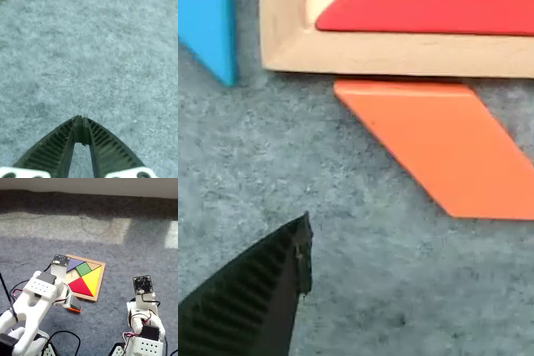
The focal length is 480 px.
how far away is the orange parallelogram at (450, 148) from the camera in this shot
=> It's about 0.124 m away.
Would you say the surface at (445, 280) or the surface at (416, 5) is farther from the camera?
=> My answer is the surface at (445, 280).
Is it the case that the surface at (494, 14) lies farther from the camera than the surface at (264, 214)? Reply YES or NO.
=> NO.
Answer this for the image: the surface at (371, 178) closer to the camera than the surface at (374, 313)? Reply YES or NO.
=> YES.
If I'm looking through this camera, how far away is the surface at (432, 62)?
=> Maybe 0.114 m.
What is the distance between the orange parallelogram at (450, 148) and the surface at (432, 62), measured point to point?
=> Somewhere around 0.023 m.
